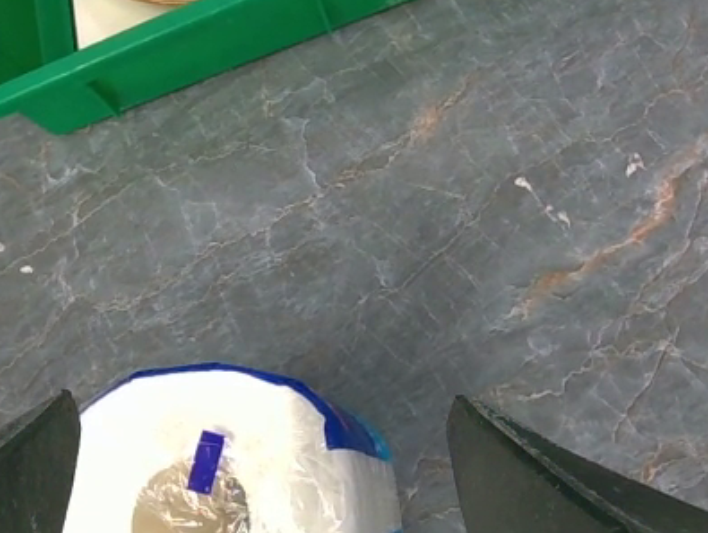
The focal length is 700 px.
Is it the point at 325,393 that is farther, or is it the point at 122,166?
the point at 122,166

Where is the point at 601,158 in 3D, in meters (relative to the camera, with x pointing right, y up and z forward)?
(0.111, 0.048, 0.335)

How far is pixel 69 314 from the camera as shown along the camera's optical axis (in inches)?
14.30

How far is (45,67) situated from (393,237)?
19.0 centimetres

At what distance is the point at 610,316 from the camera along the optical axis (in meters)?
0.313

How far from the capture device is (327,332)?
0.334 m

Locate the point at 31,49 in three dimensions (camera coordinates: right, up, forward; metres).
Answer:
(-0.191, 0.129, 0.403)

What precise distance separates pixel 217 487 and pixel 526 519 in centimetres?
12.6

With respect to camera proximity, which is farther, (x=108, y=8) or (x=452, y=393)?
(x=108, y=8)

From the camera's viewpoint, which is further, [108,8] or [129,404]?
[108,8]

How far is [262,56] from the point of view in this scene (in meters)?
0.383

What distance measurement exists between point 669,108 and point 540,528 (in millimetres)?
282

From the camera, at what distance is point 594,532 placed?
0.085 meters

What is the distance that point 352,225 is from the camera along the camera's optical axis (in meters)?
0.348

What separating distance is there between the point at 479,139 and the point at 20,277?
0.842 feet

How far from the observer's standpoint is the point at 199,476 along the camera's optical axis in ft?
0.681

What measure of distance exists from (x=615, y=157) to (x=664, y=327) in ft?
0.263

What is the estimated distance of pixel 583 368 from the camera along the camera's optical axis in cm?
30.9

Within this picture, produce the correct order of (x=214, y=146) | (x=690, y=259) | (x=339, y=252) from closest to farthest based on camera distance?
(x=690, y=259), (x=339, y=252), (x=214, y=146)

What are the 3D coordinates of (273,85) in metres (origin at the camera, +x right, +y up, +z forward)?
(-0.044, 0.097, 0.380)

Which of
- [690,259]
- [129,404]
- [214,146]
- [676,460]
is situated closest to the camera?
[129,404]

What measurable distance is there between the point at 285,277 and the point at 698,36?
0.715ft

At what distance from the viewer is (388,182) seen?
35.1 cm
